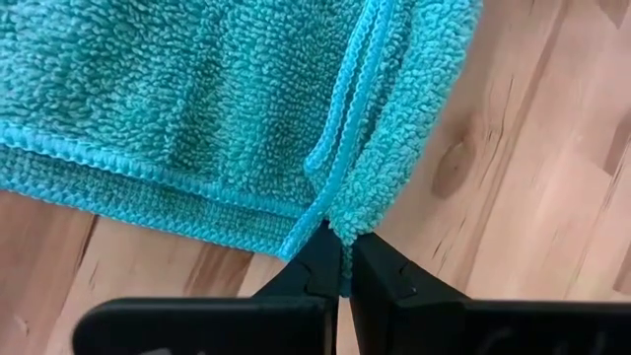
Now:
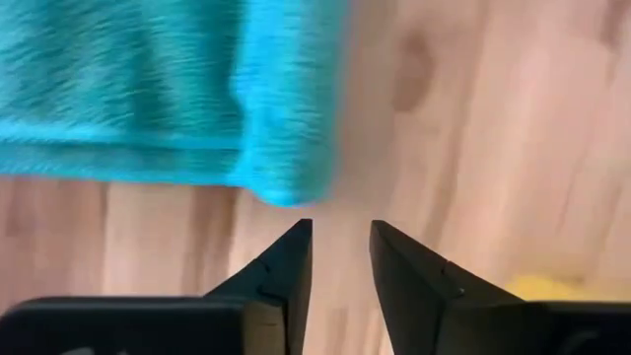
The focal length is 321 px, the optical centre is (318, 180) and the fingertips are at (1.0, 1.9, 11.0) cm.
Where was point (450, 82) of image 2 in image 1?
[482, 177]
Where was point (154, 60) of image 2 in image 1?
[216, 96]
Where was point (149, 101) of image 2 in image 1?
[197, 139]
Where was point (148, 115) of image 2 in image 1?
[190, 156]
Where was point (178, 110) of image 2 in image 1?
[227, 156]
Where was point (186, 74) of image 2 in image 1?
[248, 119]
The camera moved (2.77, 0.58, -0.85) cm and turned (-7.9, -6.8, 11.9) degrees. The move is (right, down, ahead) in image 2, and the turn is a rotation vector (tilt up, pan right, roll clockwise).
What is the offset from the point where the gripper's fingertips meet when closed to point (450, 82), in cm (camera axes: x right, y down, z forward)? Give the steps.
In image 1: (482, 177)
Lens distortion: small
With the camera's turn undone = (482, 177) rotated by (7.9, 6.8, -11.9) degrees = (527, 89)
Shift in x = 527 − 450 = 77 px
Pixels from centre = 527 − 318 = 209 px
Depth = (focal length × move right − pixels from centre × move ahead) / shift = (321 × 2.77 − 209 × (-0.85)) / 77 = (889.17 − (-177.65)) / 77 = 1066.82 / 77 = 13.9 cm
Right of the camera = (x − centre x) × depth / focal length = (450 − 318) × 13.9 / 321 = 5.7 cm
Down from the camera = (y − centre y) × depth / focal length = (82 − 180) × 13.9 / 321 = -4.2 cm
From the fingertips = (right, down, depth) − fingertips = (5.7, -4.2, 13.9) − (1.0, 1.9, 11.0) = (4.7, -6.1, 2.9) cm
Between the fingers? no
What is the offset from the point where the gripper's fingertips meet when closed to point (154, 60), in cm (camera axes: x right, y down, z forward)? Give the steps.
In image 1: (216, 96)
Lens distortion: small
With the camera's turn undone = (216, 96) rotated by (7.9, 6.8, -11.9) degrees = (233, 70)
Shift in x = 233 − 154 = 79 px
Pixels from centre = 233 − 318 = -85 px
Depth = (focal length × move right − pixels from centre × move ahead) / shift = (321 × 2.77 − (-85) × (-0.85)) / 79 = (889.17 − 72.25) / 79 = 816.92 / 79 = 10.3 cm
Right of the camera = (x − centre x) × depth / focal length = (154 − 318) × 10.3 / 321 = -5.3 cm
Down from the camera = (y − centre y) × depth / focal length = (60 − 180) × 10.3 / 321 = -3.9 cm
From the fingertips = (right, down, depth) − fingertips = (-5.3, -3.9, 10.3) − (1.0, 1.9, 11.0) = (-6.3, -5.8, -0.7) cm
Between the fingers? no
